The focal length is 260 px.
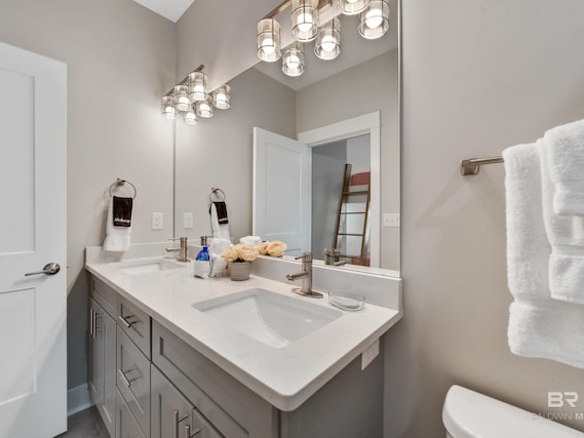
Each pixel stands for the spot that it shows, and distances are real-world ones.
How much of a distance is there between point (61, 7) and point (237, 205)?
1596 mm

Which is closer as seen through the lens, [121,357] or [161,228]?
[121,357]

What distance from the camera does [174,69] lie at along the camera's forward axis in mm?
2062

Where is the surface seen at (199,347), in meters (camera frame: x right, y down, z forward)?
(-0.22, 0.31, 0.63)

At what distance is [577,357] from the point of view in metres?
0.49

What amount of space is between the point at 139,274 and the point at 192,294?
2.20ft

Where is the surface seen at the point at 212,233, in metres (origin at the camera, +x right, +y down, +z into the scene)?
(-0.50, 0.09, 1.65)

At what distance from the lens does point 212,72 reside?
5.58ft

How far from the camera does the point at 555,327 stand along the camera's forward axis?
515 millimetres

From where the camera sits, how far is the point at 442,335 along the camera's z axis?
0.79 metres

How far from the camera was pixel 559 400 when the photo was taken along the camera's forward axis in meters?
0.63

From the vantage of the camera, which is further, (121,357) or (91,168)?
(91,168)

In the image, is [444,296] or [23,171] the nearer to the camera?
[444,296]

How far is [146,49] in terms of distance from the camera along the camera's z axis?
6.26ft

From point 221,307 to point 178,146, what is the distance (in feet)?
4.78

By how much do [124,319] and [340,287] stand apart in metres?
0.89

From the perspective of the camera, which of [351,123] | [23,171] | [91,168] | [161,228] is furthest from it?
[161,228]

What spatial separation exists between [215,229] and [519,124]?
4.79 ft

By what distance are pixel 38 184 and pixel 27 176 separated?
5cm

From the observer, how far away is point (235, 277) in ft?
4.02

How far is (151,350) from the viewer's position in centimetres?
88

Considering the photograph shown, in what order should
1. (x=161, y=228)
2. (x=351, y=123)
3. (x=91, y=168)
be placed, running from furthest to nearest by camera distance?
(x=161, y=228) → (x=91, y=168) → (x=351, y=123)

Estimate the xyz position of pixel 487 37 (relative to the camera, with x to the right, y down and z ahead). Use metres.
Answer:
(0.53, -0.49, 0.72)
